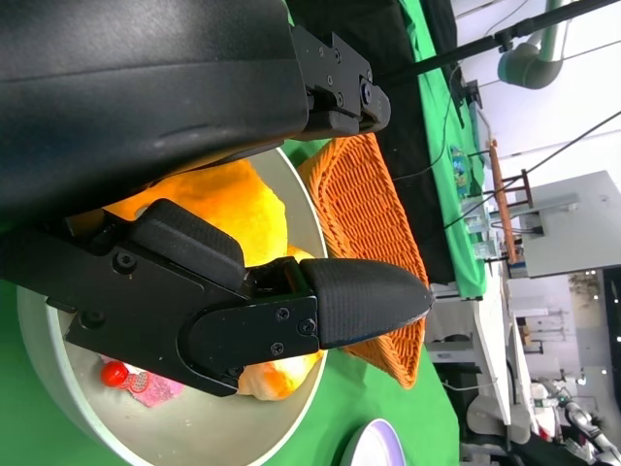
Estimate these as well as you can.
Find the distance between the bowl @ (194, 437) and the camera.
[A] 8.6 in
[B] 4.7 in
A
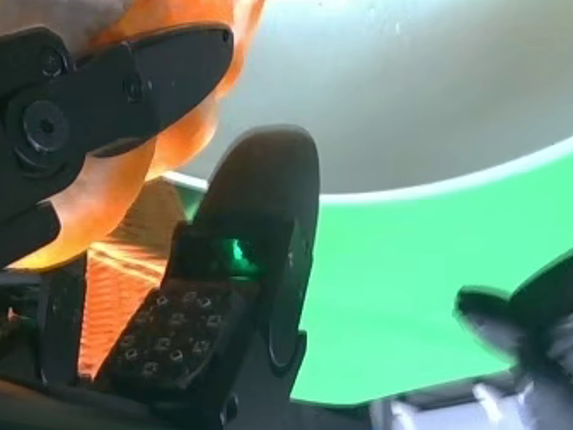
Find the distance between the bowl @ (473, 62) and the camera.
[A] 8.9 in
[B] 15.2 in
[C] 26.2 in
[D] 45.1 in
A
